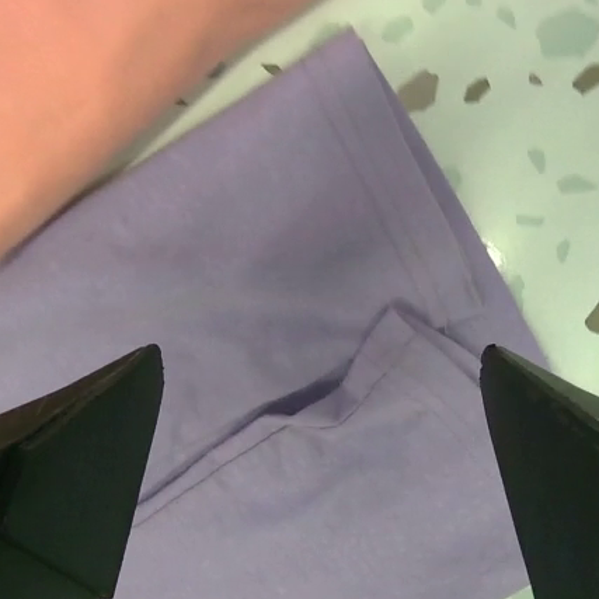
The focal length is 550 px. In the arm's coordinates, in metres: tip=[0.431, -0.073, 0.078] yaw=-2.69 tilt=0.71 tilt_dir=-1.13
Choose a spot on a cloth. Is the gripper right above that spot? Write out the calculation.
Cloth: pixel (293, 250)
Spot straight below the gripper: (320, 314)
Error right in the picture: about -0.009 m
Error up in the picture: about 0.024 m
Picture right, in the arm's axes = (cos(yaw), sin(yaw)) = (cos(-2.69), sin(-2.69)) = (-0.900, -0.436)
Picture up, in the arm's axes = (-sin(yaw), cos(yaw)) = (0.436, -0.900)
Move = error right * picture right + error up * picture up = -0.009 * (-0.900, -0.436) + 0.024 * (0.436, -0.900) = (0.019, -0.018) m
New position = tip + move = (0.431, -0.073) + (0.019, -0.018) = (0.450, -0.091) m
Length of the move = sqrt(0.019^2 + (-0.018)^2) = 0.026 m
Lined up (within 0.02 m)? 0.026 >= 0.02, so no
